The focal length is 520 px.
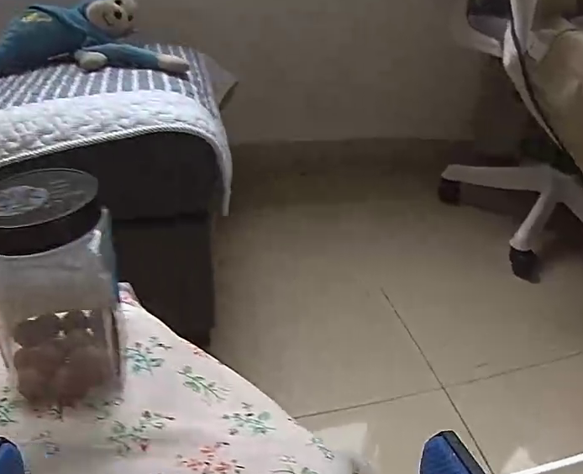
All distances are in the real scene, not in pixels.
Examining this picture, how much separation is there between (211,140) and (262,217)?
56.5 cm

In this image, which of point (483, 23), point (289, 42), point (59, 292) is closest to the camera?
point (59, 292)

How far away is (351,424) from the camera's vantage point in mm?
686

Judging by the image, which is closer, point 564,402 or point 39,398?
point 39,398

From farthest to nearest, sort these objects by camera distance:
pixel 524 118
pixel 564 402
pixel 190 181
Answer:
pixel 524 118 > pixel 564 402 > pixel 190 181

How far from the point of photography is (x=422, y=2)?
47.74 inches

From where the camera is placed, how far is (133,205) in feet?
2.02

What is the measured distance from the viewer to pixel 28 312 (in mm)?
311

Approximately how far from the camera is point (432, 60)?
1.30 meters

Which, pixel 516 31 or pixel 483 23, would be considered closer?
pixel 516 31

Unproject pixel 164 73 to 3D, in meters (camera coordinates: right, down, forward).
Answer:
(-0.181, -0.246, 0.728)

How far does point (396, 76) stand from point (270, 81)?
0.34 metres

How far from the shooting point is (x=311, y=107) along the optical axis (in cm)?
128.5

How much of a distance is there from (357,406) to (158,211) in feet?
1.27

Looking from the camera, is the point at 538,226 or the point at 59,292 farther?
the point at 538,226

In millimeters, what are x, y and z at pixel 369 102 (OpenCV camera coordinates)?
(207, -353, 1320)

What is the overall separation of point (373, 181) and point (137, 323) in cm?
99.2

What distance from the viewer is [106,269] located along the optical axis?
341mm

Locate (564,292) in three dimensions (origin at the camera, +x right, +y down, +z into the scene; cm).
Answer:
(58.1, 9.9, 98.4)

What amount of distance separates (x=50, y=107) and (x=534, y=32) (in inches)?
29.92

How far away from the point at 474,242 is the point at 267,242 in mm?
464

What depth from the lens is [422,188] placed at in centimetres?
133.6

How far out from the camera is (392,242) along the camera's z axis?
3.602 feet
